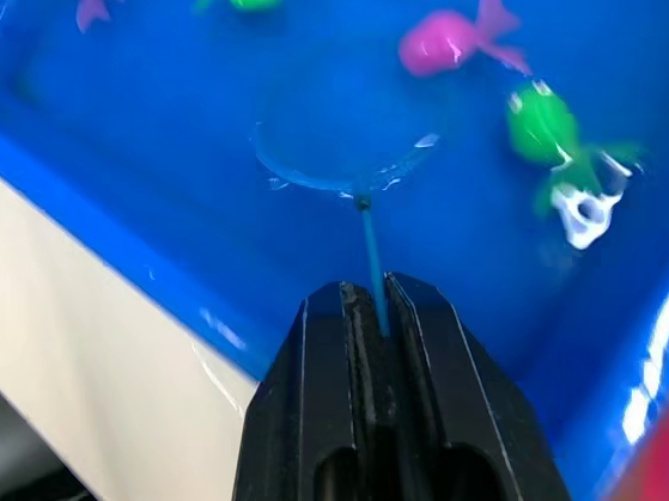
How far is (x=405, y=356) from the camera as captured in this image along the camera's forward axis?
0.07 m

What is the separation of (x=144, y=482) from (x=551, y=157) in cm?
20.3

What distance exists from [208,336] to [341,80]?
0.312 ft

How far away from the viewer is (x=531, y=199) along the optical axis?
13.2cm

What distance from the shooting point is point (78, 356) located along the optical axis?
223mm

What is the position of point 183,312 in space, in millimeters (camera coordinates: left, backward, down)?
(34, -105, 14)

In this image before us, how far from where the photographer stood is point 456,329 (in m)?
0.07

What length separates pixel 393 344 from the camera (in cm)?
7.5

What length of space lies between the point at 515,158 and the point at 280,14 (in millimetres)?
98

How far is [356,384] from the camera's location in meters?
0.07

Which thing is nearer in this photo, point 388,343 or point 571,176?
point 388,343

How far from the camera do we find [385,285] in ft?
0.29

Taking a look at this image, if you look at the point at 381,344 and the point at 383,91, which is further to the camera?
the point at 383,91

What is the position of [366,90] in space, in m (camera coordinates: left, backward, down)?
(-0.010, -0.150, -0.051)

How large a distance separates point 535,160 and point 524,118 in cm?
1.2

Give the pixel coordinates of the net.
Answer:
(344, 153)

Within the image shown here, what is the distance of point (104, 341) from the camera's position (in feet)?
0.72

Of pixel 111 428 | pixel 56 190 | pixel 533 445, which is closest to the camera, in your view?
pixel 533 445
